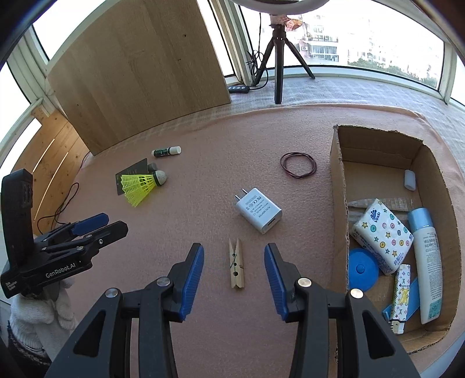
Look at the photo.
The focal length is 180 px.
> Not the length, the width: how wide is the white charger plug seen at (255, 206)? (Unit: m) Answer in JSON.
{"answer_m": 0.036}
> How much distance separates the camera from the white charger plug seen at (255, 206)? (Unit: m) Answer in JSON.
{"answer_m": 0.212}
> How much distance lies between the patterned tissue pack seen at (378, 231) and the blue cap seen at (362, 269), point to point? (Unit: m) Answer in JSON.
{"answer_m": 0.044}
